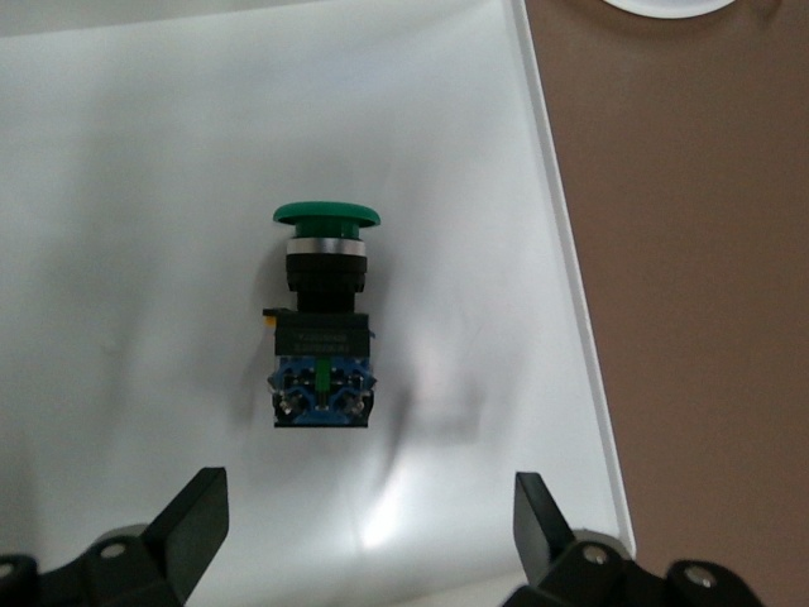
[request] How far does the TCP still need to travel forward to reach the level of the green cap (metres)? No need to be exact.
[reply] 0.02 meters.
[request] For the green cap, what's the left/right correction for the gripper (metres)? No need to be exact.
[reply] 0.02 meters to the left.
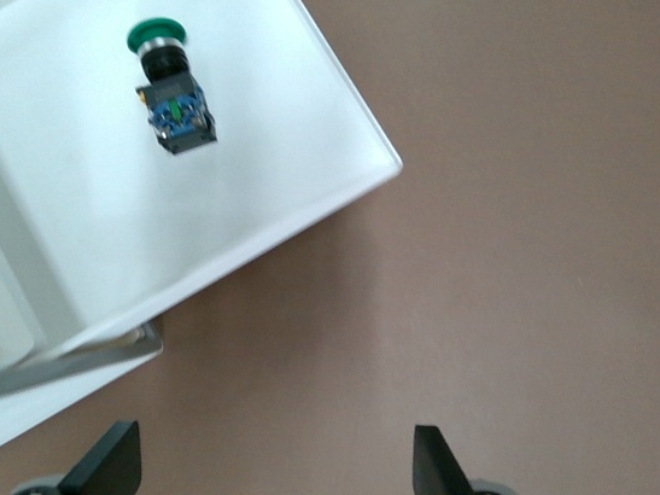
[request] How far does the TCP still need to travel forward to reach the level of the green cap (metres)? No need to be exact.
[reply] 0.16 meters.
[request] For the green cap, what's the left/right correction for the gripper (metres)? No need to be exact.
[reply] 0.09 meters to the left.
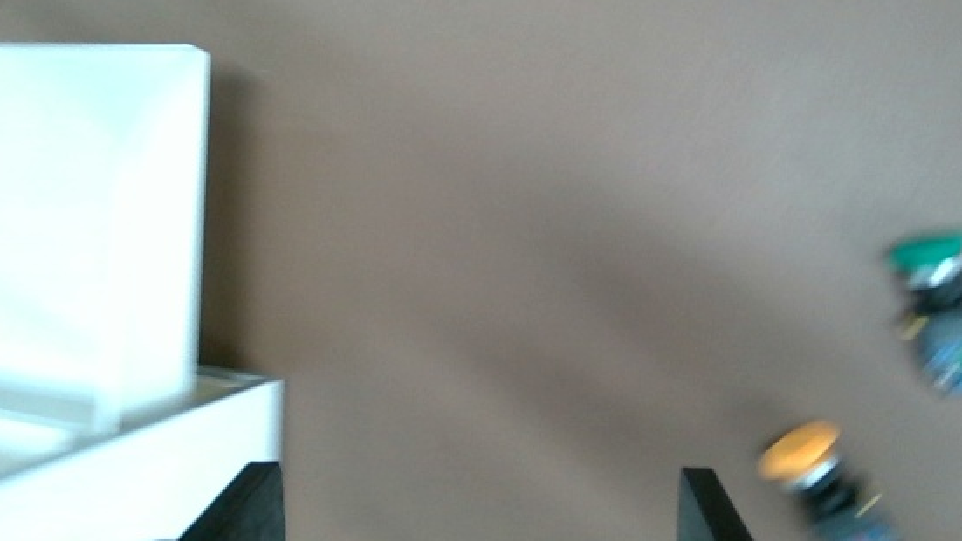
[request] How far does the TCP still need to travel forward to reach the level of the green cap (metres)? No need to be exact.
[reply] 0.20 meters.
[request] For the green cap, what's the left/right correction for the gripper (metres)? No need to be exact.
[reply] 0.22 meters to the right.
